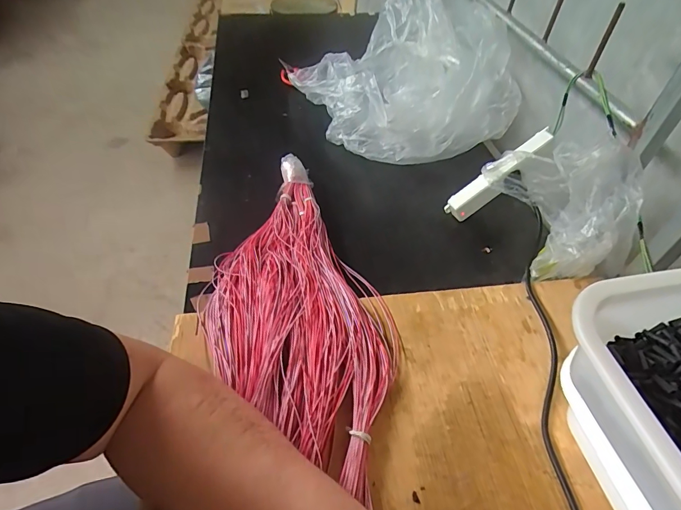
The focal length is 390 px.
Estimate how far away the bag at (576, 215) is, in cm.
54.5
